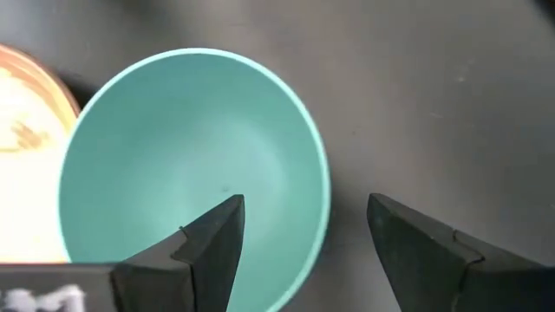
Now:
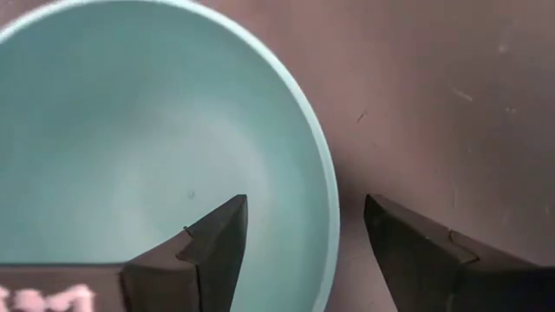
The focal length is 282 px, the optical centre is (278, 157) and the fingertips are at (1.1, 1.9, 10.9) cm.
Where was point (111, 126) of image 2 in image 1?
[173, 138]
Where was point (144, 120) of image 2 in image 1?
[196, 134]
